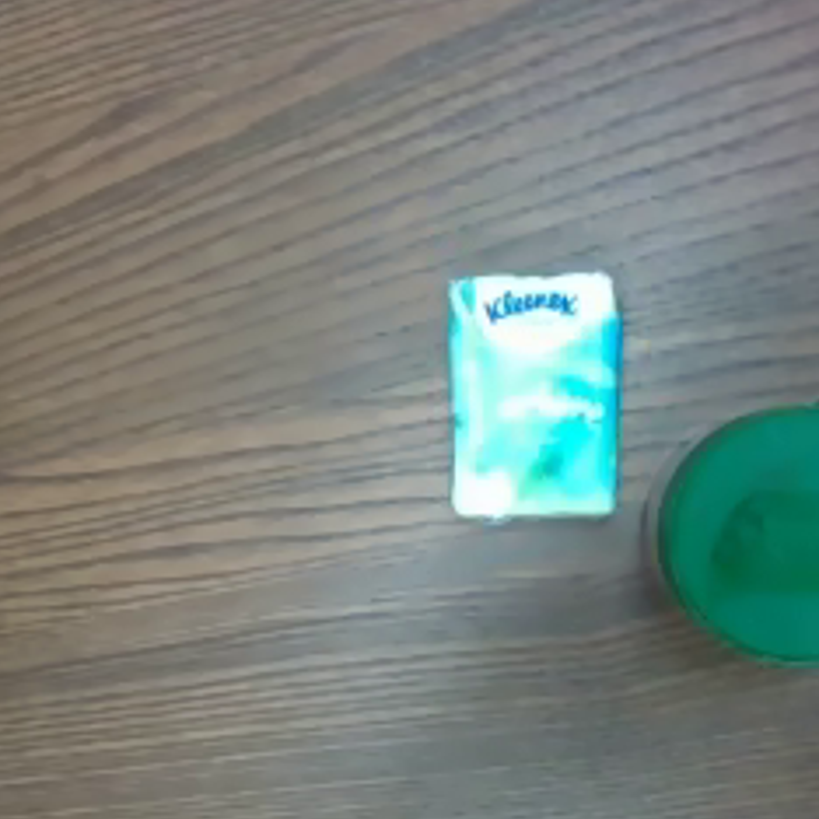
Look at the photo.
To drag the teal packet at (537,344) away from the green-lidded jar, should I pull it rightward in the picture? no
Sliding the teal packet at (537,344) straight sideways in the image until it meets the green-lidded jar, which direction would it travel: left or right? right
If this picture were rotated 90 degrees counterclockwise, which of the teal packet at (537,344) or the green-lidded jar would be further left? the teal packet
